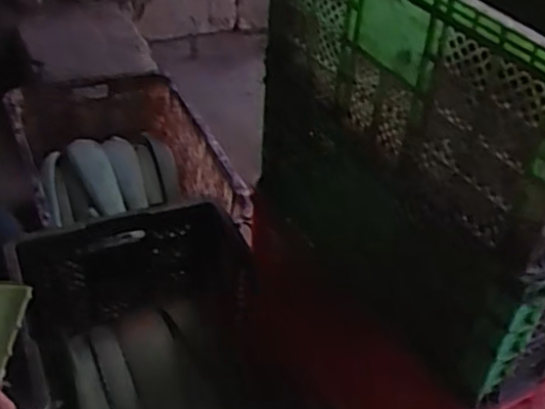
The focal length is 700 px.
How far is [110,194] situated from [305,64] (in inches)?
42.97

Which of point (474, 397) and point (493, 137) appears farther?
point (474, 397)

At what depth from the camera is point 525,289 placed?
84.6 cm

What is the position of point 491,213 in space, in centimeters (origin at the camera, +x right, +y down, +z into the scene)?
(27.0, 1.1, 86.3)

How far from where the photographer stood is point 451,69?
849 mm

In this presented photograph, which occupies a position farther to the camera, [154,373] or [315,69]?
[154,373]

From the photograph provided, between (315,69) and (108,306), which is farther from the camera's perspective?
(108,306)

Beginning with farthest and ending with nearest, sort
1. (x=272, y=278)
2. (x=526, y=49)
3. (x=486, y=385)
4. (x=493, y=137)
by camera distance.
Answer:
(x=272, y=278)
(x=486, y=385)
(x=493, y=137)
(x=526, y=49)

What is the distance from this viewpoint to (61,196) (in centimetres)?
201.7

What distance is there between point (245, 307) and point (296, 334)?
12.8 centimetres

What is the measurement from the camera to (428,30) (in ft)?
2.864

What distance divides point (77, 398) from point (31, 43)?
1571mm

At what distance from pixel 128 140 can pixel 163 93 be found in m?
0.197

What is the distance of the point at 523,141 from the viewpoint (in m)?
0.792

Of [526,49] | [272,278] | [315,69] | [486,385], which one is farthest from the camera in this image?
[272,278]

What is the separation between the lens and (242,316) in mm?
1301

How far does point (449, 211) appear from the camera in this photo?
918 millimetres

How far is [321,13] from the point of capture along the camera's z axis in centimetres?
104.8

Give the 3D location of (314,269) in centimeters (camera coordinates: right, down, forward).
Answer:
(7.4, 11.5, 123.1)

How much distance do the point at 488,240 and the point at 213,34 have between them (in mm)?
2064

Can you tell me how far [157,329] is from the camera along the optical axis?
1353 mm

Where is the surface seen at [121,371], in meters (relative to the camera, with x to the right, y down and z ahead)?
(-0.277, 0.306, 1.277)

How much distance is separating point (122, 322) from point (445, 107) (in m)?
0.786
